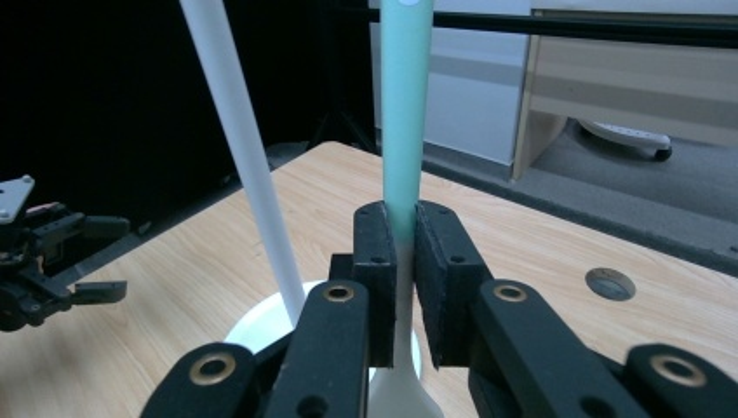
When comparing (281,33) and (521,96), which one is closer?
(521,96)

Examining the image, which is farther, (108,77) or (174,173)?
(174,173)

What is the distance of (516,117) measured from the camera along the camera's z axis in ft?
4.74

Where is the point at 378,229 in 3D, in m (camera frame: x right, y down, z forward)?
(0.002, 0.005, 0.088)

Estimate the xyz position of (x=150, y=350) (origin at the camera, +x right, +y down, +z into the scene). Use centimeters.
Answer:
(-24.0, 15.7, 41.3)

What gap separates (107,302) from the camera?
13.83 inches

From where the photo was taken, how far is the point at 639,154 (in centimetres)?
164.8

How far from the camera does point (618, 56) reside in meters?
1.16

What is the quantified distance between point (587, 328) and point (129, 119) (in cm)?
142.9

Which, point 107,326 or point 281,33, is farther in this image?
point 281,33

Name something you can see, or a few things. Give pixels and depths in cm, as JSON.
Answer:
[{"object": "teal handle", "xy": [404, 112], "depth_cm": 8.6}, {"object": "pole", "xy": [248, 164], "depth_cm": 22.7}]

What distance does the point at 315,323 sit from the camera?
62 millimetres

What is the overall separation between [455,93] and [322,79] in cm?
54.3

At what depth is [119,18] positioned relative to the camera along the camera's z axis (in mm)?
1148

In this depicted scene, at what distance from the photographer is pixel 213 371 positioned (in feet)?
0.18

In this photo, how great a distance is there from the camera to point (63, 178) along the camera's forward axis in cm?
118.3

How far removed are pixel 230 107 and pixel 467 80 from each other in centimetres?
144.6

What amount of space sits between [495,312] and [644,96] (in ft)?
4.68
